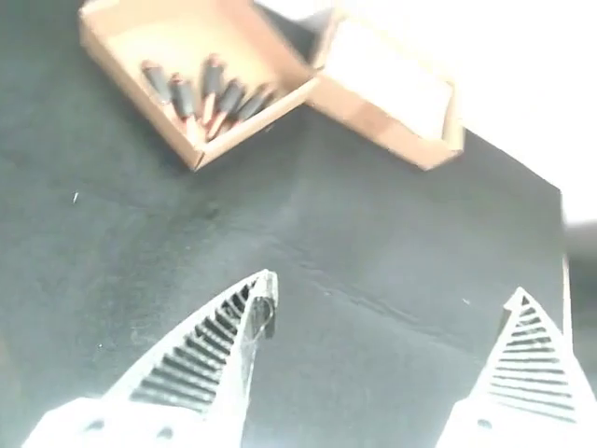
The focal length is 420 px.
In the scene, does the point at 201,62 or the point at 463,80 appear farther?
the point at 463,80

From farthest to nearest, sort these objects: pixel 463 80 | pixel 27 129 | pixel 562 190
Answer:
pixel 562 190, pixel 463 80, pixel 27 129

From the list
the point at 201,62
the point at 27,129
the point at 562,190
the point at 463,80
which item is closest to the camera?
the point at 27,129

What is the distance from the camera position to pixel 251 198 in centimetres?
41.2

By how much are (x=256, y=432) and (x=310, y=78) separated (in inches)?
13.17

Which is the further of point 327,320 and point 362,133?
point 362,133

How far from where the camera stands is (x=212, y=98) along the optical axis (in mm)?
413

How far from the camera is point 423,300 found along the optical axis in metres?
0.46

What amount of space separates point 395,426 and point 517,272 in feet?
0.90

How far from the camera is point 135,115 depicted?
1.279 ft

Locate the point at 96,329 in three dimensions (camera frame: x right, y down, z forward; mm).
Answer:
(-147, 84, 318)

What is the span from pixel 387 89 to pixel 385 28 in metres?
0.07

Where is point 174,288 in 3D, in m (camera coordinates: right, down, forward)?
(-0.099, 0.059, 0.352)

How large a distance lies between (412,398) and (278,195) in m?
0.24

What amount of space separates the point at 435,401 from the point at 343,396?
10.4 cm

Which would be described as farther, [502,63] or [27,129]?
[502,63]

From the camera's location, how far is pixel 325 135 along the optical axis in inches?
19.00

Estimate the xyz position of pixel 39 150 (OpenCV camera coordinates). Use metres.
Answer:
(-0.205, -0.054, 0.344)

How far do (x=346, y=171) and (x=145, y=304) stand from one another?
0.844ft

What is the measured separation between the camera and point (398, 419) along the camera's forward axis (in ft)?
1.30

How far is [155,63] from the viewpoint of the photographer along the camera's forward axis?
40.5 centimetres

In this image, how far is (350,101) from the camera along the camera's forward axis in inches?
18.28

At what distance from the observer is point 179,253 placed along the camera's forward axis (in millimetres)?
364
